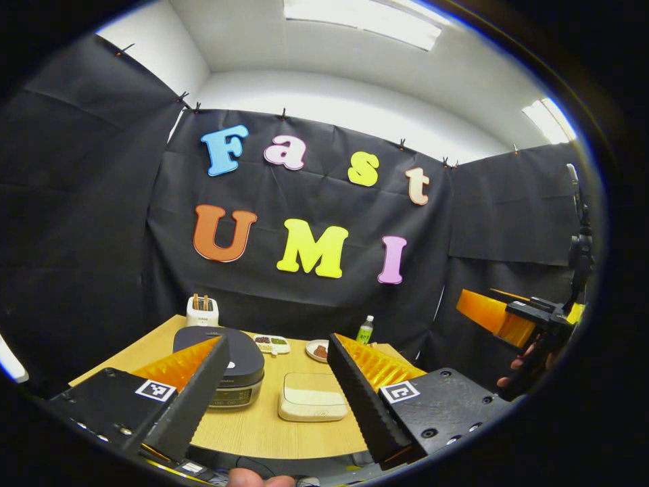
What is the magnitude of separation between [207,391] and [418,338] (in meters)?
1.329

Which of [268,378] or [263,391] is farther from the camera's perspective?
[268,378]

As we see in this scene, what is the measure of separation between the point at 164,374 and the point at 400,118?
73.45 inches

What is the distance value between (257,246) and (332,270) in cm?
39.8

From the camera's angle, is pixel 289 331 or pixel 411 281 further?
pixel 411 281

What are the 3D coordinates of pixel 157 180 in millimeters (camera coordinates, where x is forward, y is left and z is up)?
(788, 807, 365)

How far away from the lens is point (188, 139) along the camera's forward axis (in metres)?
0.861

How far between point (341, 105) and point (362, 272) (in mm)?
1237

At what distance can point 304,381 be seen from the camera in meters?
0.463

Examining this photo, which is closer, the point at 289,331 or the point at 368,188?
the point at 289,331

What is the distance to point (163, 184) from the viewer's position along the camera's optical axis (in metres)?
0.809

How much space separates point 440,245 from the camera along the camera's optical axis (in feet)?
3.816

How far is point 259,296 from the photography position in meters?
0.974

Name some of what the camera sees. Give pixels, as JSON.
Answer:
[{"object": "table", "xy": [261, 433]}]

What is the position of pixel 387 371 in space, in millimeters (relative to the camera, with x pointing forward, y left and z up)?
(89, -36, -73)

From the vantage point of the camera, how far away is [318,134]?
1087 millimetres

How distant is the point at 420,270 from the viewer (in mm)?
1154

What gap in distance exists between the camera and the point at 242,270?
0.958 metres
